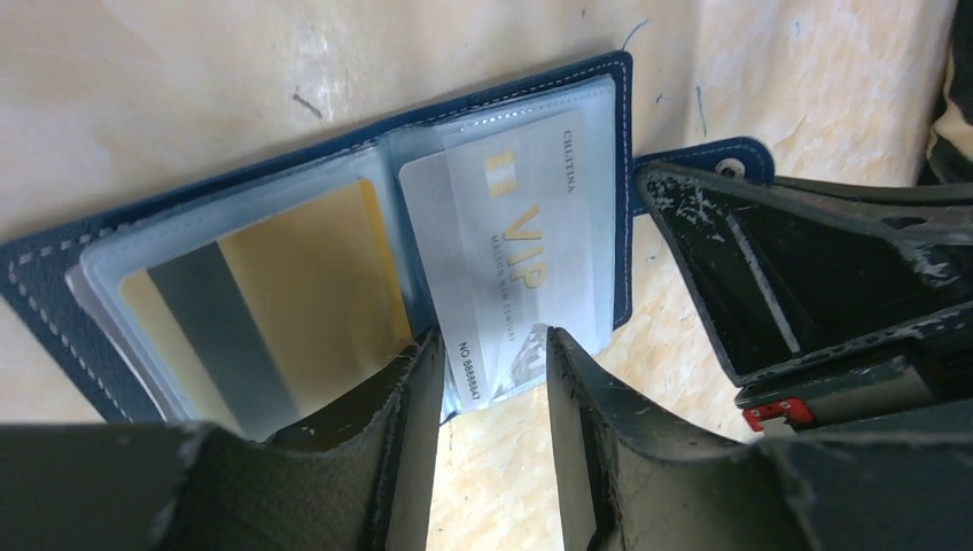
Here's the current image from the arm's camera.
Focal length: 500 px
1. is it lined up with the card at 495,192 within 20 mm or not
No
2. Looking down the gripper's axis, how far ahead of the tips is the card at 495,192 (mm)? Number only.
23
